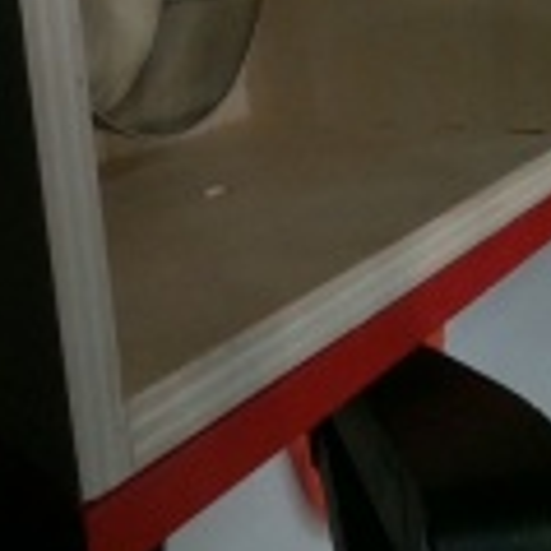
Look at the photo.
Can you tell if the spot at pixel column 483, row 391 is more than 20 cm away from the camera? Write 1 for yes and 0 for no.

0

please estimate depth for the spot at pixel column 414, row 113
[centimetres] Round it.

15 cm

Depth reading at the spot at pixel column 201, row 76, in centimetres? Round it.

14 cm

